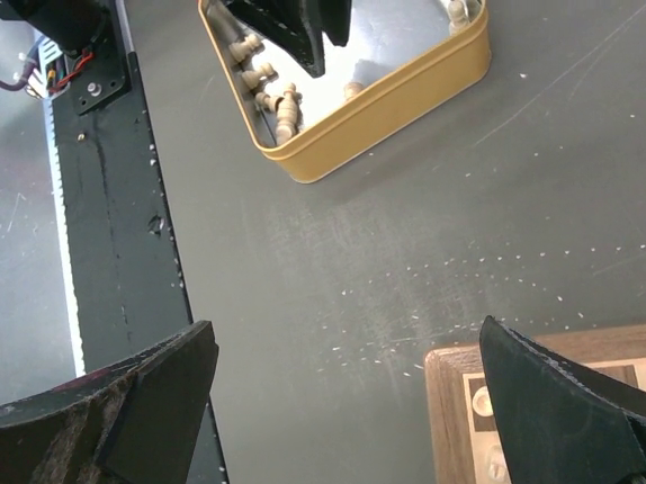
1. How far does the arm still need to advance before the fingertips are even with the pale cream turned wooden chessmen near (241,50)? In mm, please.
Around 328 millimetres
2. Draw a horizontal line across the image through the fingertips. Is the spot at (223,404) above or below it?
Below
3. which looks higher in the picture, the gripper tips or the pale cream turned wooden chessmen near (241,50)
The pale cream turned wooden chessmen near (241,50)
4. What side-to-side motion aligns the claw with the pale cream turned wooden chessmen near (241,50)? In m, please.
0.102 metres left
